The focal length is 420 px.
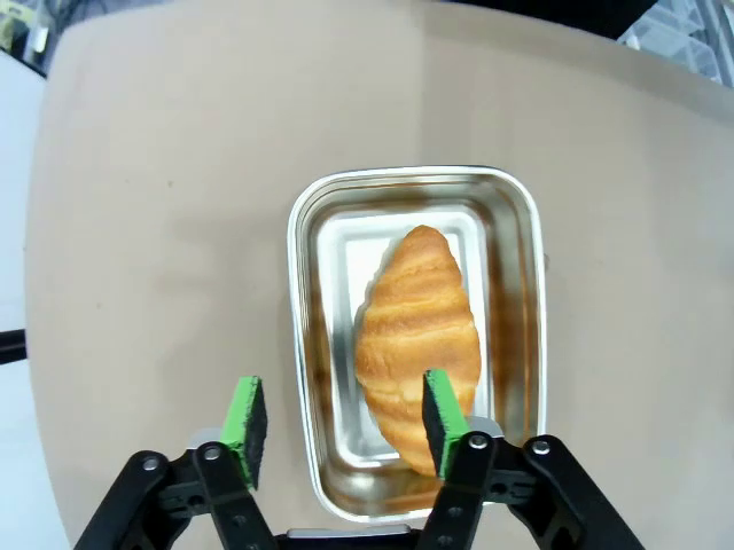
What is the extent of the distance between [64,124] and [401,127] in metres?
0.245

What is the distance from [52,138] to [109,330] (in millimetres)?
153

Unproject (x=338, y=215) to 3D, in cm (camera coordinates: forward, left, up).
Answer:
(24.9, 1.2, 4.1)

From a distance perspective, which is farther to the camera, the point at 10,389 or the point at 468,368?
the point at 10,389

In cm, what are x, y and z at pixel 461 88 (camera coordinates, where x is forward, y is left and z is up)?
(24.9, -6.8, 12.9)

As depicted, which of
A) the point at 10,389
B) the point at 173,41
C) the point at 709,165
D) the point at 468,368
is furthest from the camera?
the point at 10,389

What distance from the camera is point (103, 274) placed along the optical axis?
0.245m

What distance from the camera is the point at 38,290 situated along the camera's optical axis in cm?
24.3

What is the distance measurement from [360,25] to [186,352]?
24.5cm

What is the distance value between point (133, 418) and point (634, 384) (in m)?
0.368

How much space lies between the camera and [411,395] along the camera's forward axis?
20.6 centimetres

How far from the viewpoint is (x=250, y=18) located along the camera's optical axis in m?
0.240

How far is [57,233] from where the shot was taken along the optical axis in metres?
0.242

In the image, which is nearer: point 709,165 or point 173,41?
point 173,41

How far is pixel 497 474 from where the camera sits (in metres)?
0.098

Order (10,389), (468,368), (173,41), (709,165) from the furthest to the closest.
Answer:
1. (10,389)
2. (709,165)
3. (173,41)
4. (468,368)

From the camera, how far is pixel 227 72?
242 millimetres

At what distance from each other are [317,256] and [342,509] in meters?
0.147

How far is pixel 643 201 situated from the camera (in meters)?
0.258

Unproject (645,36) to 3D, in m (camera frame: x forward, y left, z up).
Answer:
(1.056, -1.038, 0.898)

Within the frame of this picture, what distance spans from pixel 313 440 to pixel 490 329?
0.125 meters

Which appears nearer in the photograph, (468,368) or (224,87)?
(468,368)

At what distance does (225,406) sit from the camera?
25.3 centimetres
